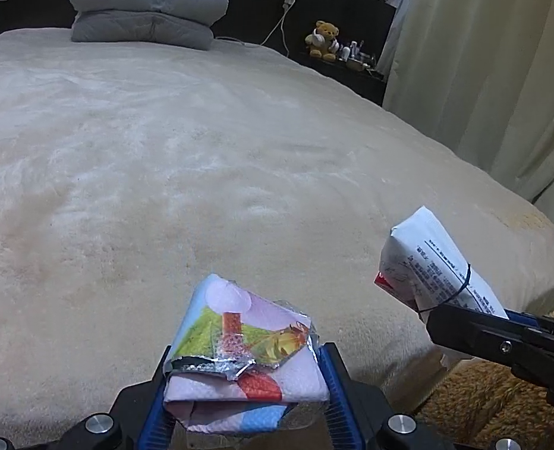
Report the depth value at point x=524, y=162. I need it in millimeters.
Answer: 1165
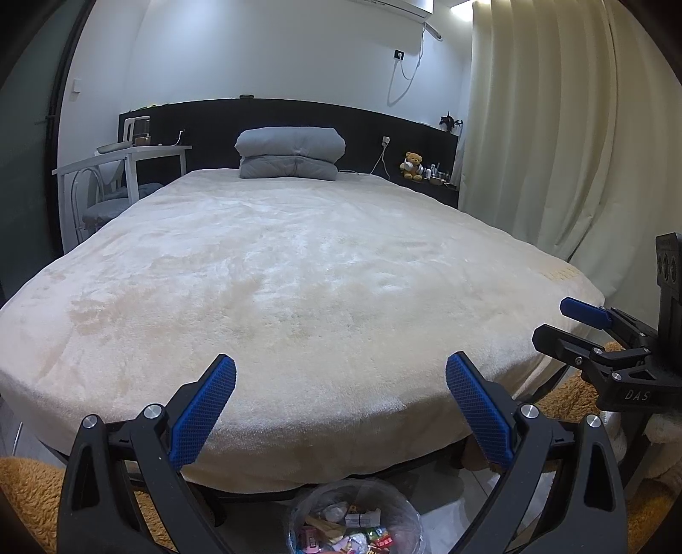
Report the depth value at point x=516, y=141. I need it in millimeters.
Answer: 1339
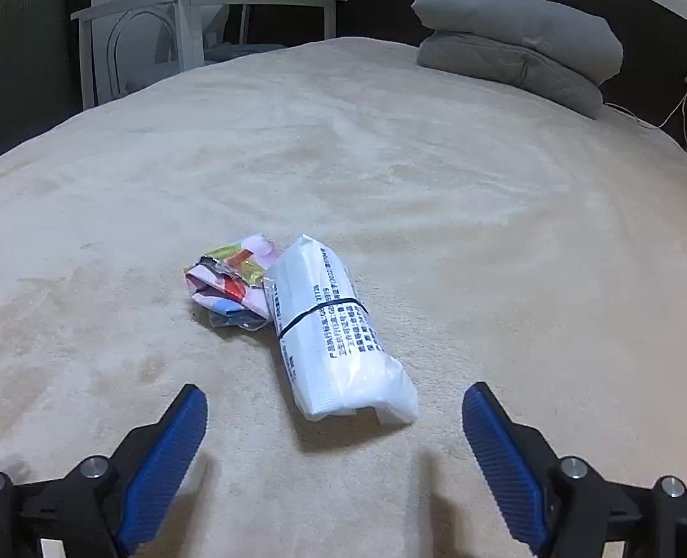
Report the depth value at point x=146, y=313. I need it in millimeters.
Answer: 184
